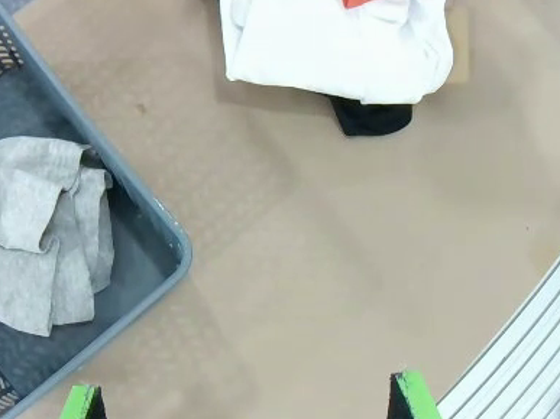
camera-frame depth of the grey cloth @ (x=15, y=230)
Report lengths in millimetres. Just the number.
378

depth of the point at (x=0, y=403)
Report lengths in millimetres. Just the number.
381

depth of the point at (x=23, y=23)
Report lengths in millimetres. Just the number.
495

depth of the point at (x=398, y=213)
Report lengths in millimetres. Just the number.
508

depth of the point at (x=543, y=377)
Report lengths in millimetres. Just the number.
651

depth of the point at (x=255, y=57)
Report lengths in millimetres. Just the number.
443

